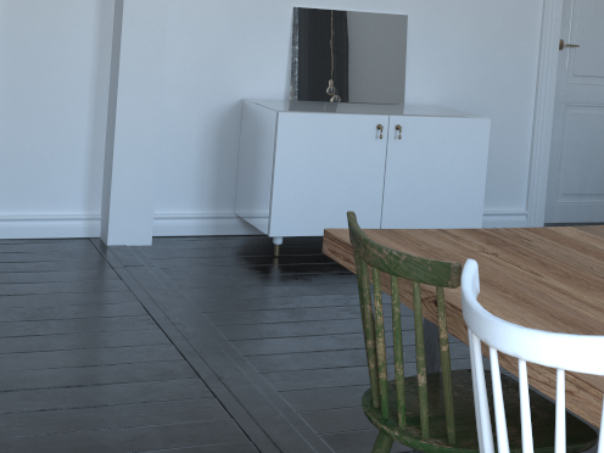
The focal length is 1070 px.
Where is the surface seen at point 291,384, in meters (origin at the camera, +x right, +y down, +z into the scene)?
(-0.03, 0.52, 3.74)

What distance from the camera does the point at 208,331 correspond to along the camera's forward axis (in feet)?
13.8

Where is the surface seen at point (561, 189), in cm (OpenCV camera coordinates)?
(161, -23, 666)

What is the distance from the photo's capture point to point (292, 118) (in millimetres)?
5216

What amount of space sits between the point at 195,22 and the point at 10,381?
98.0 inches

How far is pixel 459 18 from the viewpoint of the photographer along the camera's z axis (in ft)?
19.9

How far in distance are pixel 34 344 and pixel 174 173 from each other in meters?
1.85

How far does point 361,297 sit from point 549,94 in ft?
14.2

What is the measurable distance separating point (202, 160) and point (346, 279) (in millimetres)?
1103

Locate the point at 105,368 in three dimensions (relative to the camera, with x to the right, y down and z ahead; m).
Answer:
(-0.66, 0.47, 3.76)

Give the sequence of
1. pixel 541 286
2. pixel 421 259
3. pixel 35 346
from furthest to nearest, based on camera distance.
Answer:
1. pixel 35 346
2. pixel 541 286
3. pixel 421 259

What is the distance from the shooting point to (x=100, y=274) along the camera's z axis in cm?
488

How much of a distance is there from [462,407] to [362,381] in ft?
4.66

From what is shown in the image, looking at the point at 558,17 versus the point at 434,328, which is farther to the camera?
the point at 558,17

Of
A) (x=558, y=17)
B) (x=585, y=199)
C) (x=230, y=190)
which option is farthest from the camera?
(x=585, y=199)

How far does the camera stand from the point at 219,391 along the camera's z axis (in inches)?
143

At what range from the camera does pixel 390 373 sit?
3.91 meters

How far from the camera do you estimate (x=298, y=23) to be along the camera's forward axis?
18.7 feet

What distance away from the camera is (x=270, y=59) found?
570 centimetres

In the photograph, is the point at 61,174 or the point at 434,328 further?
the point at 61,174

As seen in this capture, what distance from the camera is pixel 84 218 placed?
5.50 metres

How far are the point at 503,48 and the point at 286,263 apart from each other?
1.97 meters

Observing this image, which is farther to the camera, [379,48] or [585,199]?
[585,199]
